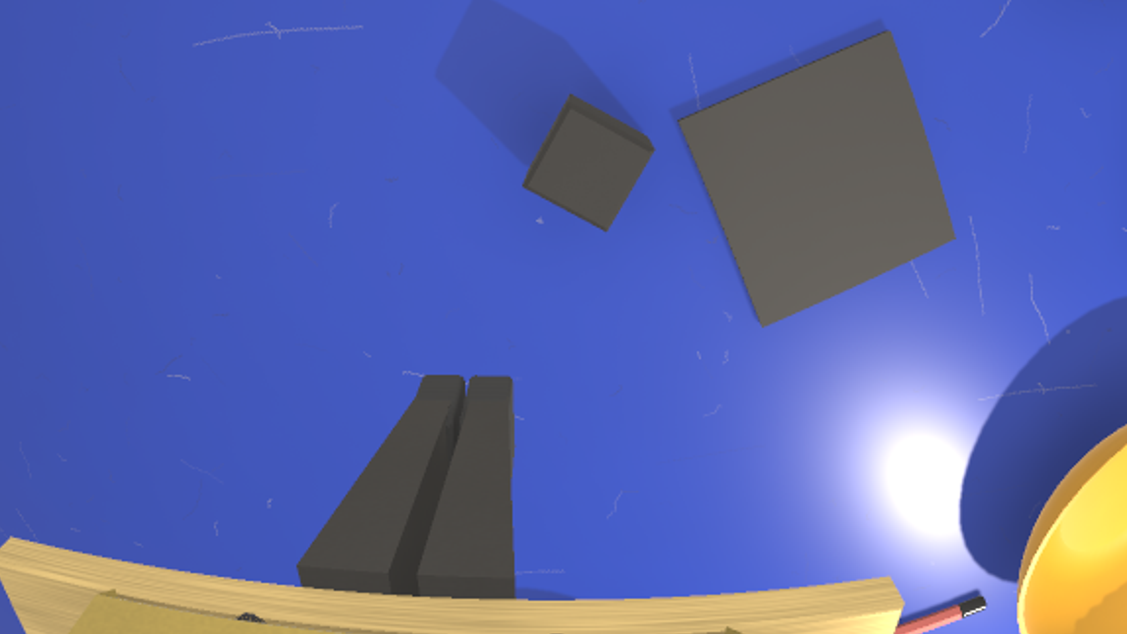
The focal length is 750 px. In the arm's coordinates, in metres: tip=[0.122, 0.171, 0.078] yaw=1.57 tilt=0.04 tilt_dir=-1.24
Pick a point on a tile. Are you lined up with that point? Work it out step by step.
Tile: pixel (821, 177)
Going straight down, the gripper lands at: (520, 235)
Error right in the picture ≈ 0.105 m
Error up in the picture ≈ 0.023 m
Picture right, in the arm's axes = (cos(yaw), sin(yaw)) = (cos(1.57), sin(1.57)) = (0.001, 1.000)
Picture up, in the arm's axes = (-sin(yaw), cos(yaw)) = (-1.000, 0.001)
Move = error right × picture right + error up × picture up = 0.105 × (0.001, 1.000) + 0.023 × (-1.000, 0.001) = (-0.023, 0.105) m
Target = tip + move = (0.122, 0.171) + (-0.023, 0.105) = (0.099, 0.276) m
Length of the move = √((-0.023)² + 0.105²) = 0.107 m
Lined up (within 0.02 m)? 0.107 ≥ 0.02, so no
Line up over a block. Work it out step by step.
Block: pixel (588, 163)
Going straight down, the gripper lands at: (520, 235)
Error right in the picture ≈ 0.023 m
Error up in the picture ≈ 0.031 m
Picture right, in the arm's axes = (cos(yaw), sin(yaw)) = (cos(1.57), sin(1.57)) = (0.001, 1.000)
Picture up, in the arm's axes = (-sin(yaw), cos(yaw)) = (-1.000, 0.001)
Move = error right × picture right + error up × picture up = 0.023 × (0.001, 1.000) + 0.031 × (-1.000, 0.001) = (-0.031, 0.023) m
Target = tip + move = (0.122, 0.171) + (-0.031, 0.023) = (0.091, 0.194) m
Length of the move = √((-0.031)² + 0.023²) = 0.039 m
Lined up before the move (within 0.02 m)? 0.039 ≥ 0.02, so no
